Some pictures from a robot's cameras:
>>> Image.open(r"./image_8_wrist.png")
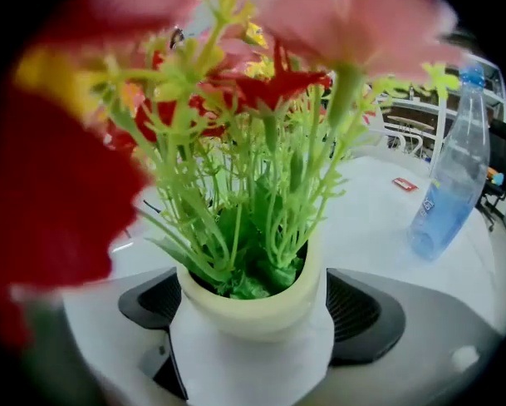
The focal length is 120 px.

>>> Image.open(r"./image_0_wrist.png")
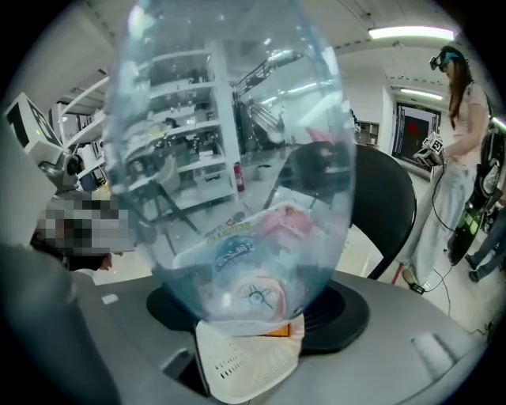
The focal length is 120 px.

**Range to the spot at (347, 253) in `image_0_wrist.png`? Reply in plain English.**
Seen from the camera, the spot at (347, 253) in `image_0_wrist.png` lies at a depth of 22.2 centimeters.

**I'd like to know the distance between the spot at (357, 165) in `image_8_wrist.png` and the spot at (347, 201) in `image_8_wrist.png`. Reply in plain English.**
A string stretched from the spot at (357, 165) in `image_8_wrist.png` to the spot at (347, 201) in `image_8_wrist.png` would measure 22.7 centimeters.

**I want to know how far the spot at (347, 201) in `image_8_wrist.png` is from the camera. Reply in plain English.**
Measured from the camera, the spot at (347, 201) in `image_8_wrist.png` is 20.1 centimeters away.

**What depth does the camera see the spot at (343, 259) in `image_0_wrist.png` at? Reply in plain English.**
In camera coordinates, the spot at (343, 259) in `image_0_wrist.png` has a depth of 22.7 centimeters.

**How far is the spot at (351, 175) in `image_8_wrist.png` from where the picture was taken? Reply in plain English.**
Relative to the camera, the spot at (351, 175) in `image_8_wrist.png` sits at a depth of 27.0 centimeters.

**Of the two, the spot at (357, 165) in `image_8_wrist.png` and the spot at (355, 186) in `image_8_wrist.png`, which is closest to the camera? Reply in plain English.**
Depth-wise, of the spot at (357, 165) in `image_8_wrist.png` and the spot at (355, 186) in `image_8_wrist.png`, the nearer is the spot at (355, 186) in `image_8_wrist.png`.

